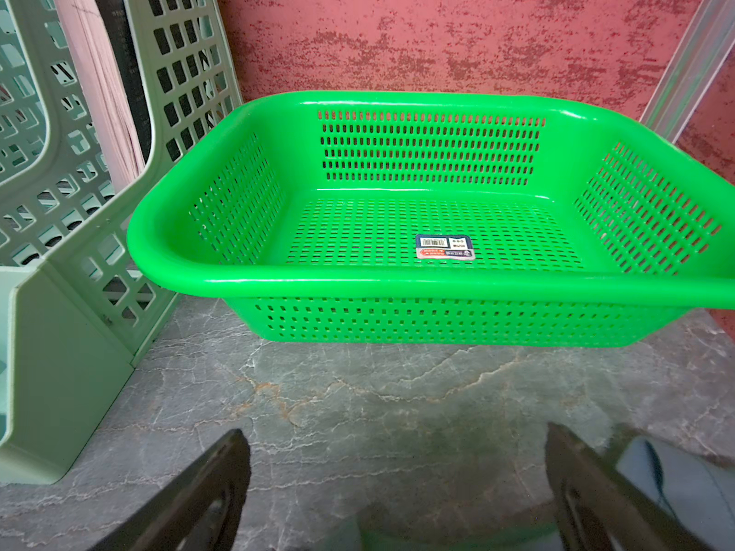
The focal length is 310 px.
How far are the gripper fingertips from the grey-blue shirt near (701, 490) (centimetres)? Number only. 19.6
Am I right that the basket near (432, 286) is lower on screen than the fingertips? no
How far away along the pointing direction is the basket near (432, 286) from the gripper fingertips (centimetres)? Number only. 6.2
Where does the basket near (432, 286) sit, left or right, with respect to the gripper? right
